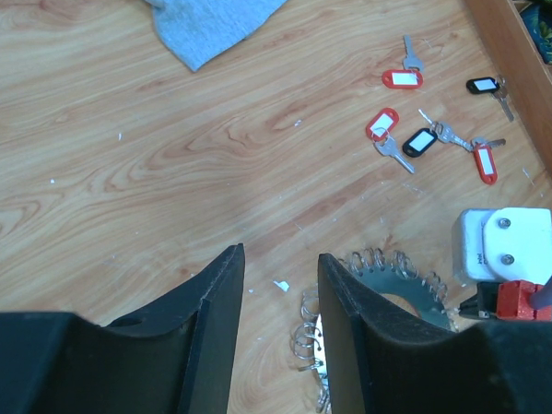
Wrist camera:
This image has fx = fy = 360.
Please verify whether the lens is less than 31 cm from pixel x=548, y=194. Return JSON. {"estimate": false}
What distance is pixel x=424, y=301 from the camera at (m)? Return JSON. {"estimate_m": 0.344}
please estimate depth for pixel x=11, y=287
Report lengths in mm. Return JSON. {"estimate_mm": 263}
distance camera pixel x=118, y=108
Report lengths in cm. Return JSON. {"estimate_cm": 31.7}
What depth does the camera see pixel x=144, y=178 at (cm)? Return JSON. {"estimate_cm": 30.8}
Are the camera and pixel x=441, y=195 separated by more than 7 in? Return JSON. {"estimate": true}
